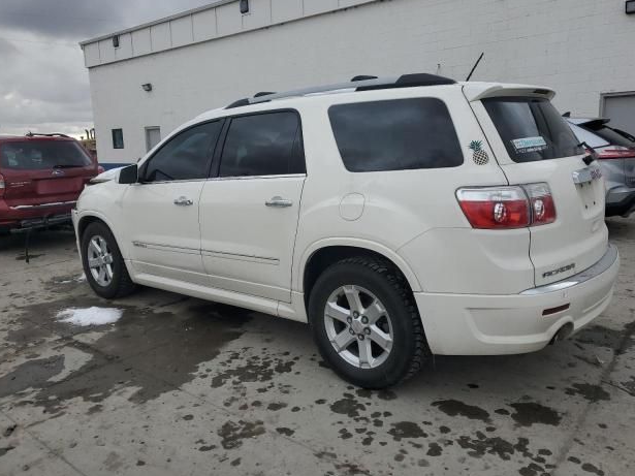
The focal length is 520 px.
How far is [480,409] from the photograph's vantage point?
2952 millimetres

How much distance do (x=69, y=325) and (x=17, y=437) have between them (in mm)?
1837

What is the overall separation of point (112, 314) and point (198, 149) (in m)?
1.81

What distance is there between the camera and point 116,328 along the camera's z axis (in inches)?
174

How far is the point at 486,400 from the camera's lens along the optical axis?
3055 mm

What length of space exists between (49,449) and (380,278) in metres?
1.95

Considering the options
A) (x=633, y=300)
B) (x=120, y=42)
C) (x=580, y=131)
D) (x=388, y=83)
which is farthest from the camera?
(x=120, y=42)

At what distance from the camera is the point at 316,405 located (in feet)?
9.96

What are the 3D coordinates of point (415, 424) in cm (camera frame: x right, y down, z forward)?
(53, 101, 280)

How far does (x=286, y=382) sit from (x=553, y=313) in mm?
1655

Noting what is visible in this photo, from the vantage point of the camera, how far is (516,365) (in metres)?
3.48

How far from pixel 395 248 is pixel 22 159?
6.72m

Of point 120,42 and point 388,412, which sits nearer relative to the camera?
point 388,412

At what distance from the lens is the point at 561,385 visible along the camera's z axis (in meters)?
3.19

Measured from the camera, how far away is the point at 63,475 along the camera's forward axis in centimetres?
247

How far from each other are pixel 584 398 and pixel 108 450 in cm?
265

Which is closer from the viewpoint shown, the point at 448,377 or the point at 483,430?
the point at 483,430

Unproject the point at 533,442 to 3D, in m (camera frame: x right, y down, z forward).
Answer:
(1.08, 1.03, 2.61)

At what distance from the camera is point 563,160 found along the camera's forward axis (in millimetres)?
2988

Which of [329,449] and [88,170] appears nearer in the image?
[329,449]

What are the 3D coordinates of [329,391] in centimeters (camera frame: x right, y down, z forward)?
(8, 94, 319)

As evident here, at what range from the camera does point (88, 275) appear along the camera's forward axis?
17.4 feet

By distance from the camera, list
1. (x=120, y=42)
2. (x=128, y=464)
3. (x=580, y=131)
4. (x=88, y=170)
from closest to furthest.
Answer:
(x=128, y=464)
(x=580, y=131)
(x=88, y=170)
(x=120, y=42)
